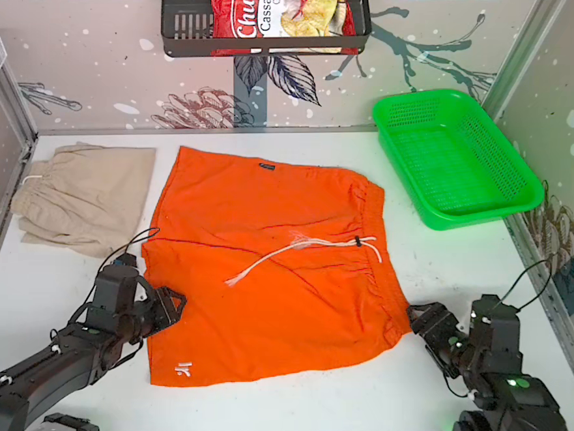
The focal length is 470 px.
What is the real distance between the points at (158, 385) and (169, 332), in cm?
9.8
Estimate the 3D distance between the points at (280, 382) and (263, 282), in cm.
18.7
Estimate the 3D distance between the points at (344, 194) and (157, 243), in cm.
43.3
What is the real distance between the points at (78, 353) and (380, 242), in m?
0.646
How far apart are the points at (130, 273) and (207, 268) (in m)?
0.257
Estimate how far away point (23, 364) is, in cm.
53.9
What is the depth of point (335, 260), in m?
0.988
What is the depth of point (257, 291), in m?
0.941
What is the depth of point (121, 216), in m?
1.049
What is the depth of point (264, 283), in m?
0.948
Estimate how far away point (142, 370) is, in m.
0.841
